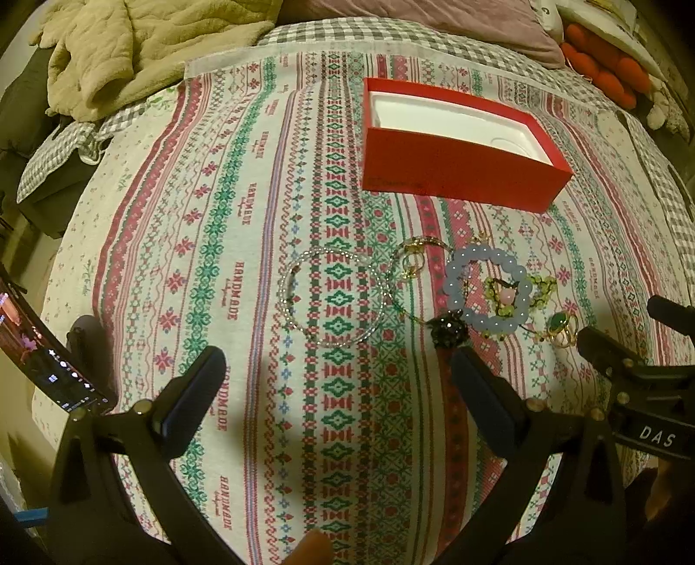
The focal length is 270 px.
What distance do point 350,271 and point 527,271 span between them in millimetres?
138

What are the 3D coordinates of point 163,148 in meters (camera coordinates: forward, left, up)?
(0.263, 0.221, 0.161)

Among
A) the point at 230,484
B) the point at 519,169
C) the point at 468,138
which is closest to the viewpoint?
the point at 230,484

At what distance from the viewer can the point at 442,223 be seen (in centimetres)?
18.4

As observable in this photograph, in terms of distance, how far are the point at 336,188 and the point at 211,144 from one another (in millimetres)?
153

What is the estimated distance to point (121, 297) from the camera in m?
0.179

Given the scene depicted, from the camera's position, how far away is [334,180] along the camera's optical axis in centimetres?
19.8

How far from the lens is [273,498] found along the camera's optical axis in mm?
104

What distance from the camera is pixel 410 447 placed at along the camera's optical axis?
121 mm

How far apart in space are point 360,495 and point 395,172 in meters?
0.208

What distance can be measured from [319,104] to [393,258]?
0.197 meters

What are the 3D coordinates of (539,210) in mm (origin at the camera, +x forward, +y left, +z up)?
(189, -187, 59)

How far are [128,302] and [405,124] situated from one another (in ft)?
0.895

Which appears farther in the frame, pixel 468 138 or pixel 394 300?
pixel 468 138

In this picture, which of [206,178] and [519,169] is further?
[206,178]

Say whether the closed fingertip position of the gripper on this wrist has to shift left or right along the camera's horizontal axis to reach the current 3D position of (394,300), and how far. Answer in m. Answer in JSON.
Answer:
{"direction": "right", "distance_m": 0.036}

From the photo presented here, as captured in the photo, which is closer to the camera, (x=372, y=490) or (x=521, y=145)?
(x=372, y=490)

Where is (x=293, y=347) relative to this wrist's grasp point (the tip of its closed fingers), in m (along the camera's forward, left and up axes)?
(0.016, 0.024, -0.007)

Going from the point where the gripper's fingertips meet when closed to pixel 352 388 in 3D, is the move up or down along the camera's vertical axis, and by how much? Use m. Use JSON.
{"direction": "down", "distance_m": 0.027}

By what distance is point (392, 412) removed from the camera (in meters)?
0.129

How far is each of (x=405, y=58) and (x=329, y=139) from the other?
223 millimetres

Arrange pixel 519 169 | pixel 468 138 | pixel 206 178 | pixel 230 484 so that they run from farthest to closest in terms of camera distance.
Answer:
pixel 206 178 → pixel 468 138 → pixel 519 169 → pixel 230 484

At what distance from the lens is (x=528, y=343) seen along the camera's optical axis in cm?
14.3

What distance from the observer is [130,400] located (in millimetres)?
140

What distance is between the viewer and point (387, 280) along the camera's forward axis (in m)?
0.166

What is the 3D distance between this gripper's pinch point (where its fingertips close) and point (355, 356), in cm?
2.0

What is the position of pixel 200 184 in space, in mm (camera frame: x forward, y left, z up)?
(209, 121, 80)
